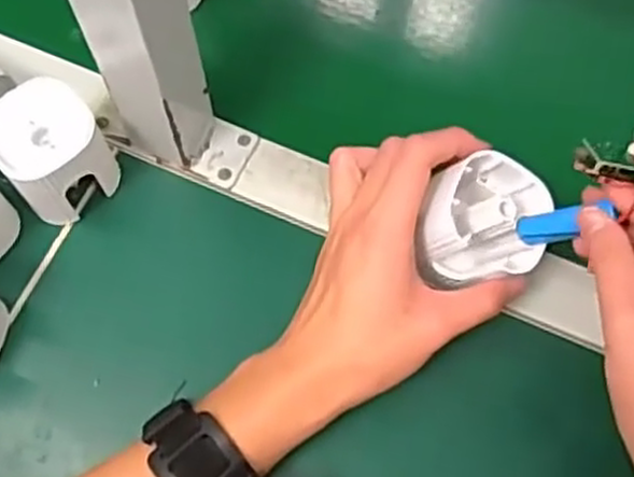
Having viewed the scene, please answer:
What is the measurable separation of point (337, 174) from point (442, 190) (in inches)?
2.36

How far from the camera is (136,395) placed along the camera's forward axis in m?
0.45

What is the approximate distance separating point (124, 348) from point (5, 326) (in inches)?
2.61

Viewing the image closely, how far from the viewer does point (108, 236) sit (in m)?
0.46

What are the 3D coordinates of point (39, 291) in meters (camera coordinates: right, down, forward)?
(-0.157, 0.029, 0.448)

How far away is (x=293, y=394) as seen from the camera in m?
0.37

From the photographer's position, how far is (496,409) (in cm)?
42.2

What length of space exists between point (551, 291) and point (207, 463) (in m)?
0.20

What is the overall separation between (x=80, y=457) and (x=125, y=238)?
121 millimetres

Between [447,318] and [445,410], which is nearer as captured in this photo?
[447,318]

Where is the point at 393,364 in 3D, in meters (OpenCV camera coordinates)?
(0.035, 0.057, 0.373)

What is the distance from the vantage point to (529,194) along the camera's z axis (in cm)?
40.3

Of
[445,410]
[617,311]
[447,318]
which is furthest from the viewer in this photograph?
[445,410]

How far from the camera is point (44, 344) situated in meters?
0.45

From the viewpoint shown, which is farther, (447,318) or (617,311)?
(447,318)

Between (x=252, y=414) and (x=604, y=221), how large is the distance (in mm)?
177

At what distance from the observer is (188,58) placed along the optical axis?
410 millimetres

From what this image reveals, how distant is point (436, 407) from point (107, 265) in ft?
0.65

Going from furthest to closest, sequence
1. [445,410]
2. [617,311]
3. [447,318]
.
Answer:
[445,410], [447,318], [617,311]

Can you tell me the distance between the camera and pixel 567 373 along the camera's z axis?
0.42 metres

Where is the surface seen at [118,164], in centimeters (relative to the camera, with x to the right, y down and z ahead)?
(-11.7, -4.4, 46.7)

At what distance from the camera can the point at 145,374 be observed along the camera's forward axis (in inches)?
17.95
